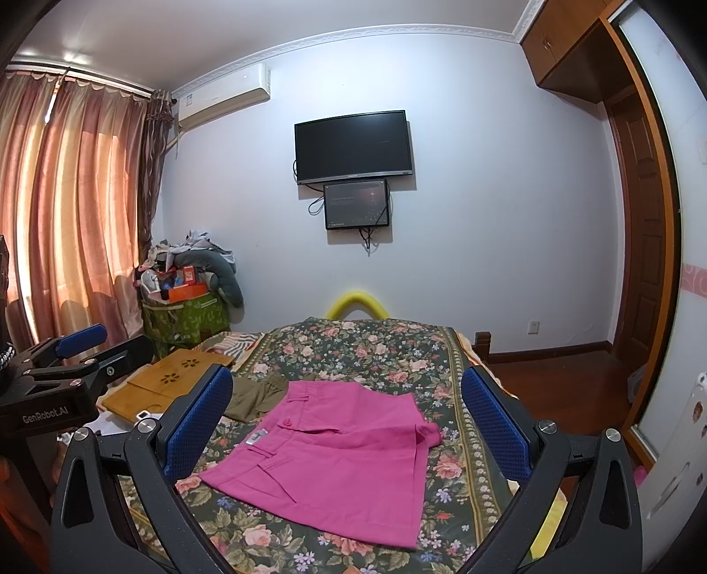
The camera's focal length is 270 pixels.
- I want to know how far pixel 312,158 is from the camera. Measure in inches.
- 62.4 in
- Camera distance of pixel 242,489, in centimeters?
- 28.0 cm
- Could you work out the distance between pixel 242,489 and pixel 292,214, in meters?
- 1.702 m
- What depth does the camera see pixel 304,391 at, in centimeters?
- 61.6 cm
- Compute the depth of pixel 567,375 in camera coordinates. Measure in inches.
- 53.8 in
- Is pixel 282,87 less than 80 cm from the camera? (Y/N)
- N
